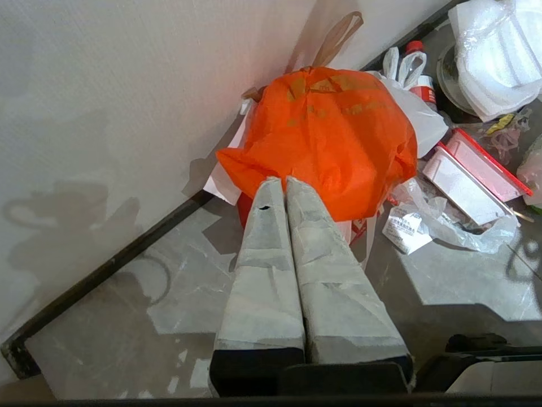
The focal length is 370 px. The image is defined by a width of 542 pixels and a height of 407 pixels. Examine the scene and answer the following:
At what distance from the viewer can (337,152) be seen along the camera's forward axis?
413mm

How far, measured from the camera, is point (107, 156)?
0.389 m

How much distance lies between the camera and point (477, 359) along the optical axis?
1.359 ft

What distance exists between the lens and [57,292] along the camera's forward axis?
1.948ft

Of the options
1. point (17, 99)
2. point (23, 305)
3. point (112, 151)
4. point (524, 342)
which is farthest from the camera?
point (524, 342)

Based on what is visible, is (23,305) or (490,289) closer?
(23,305)

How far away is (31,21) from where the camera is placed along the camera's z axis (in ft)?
0.728

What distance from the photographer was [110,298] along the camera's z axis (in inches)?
25.83

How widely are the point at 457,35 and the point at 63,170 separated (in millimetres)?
702

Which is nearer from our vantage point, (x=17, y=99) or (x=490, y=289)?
(x=17, y=99)

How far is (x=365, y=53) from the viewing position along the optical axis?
69.0 centimetres

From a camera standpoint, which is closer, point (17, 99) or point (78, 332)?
point (17, 99)

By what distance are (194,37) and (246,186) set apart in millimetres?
161

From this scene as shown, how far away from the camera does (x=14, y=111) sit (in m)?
0.264

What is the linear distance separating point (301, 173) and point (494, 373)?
30.4cm

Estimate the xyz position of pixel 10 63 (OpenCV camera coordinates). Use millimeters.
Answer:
(-173, -93, 233)

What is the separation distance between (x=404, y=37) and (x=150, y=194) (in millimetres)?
609

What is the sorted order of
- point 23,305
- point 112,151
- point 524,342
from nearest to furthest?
point 112,151 < point 23,305 < point 524,342

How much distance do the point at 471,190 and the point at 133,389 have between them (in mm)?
677

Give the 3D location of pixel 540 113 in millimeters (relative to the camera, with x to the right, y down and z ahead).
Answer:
(559, -186, 790)

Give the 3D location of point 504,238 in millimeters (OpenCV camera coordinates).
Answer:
(412, 62, 665)

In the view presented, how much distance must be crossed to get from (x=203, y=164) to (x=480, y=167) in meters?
0.479

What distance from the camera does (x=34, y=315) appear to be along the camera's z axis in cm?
60.6
